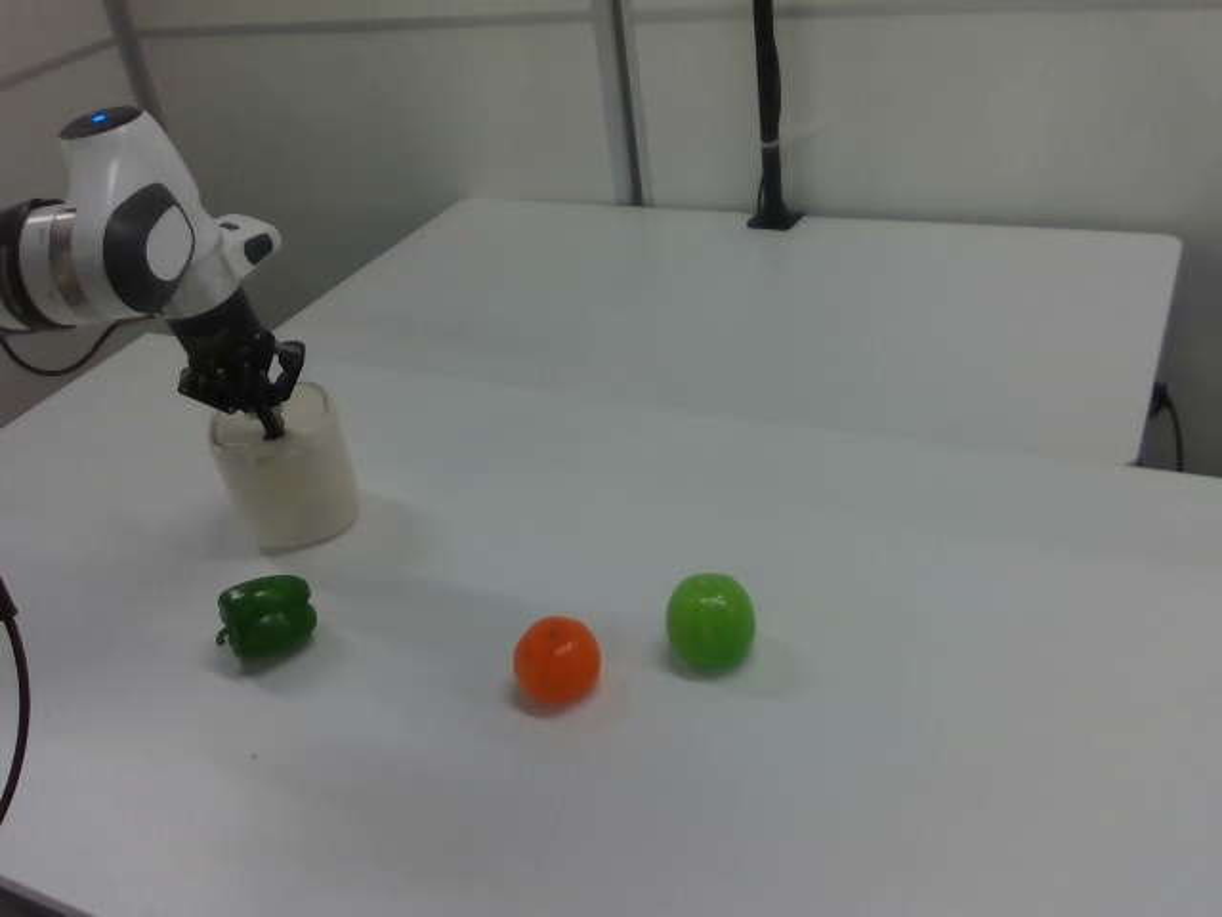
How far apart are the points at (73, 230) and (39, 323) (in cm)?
9.1
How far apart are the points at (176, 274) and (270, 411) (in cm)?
25.2
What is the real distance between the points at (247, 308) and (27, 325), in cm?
20.1
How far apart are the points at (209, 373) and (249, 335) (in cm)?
7.0
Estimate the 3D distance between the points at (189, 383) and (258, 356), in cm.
7.7
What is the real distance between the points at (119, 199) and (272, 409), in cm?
30.6
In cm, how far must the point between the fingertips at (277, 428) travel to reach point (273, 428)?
1.2
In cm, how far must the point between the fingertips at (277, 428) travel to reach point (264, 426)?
2.0
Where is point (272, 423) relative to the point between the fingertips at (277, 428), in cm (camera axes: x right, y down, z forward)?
0.0, -0.5, -2.1
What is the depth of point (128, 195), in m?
0.92
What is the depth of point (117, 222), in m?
0.90
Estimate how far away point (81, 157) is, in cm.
92.3
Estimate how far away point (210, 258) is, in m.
1.02
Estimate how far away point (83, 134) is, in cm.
92.9
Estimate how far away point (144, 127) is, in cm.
94.7
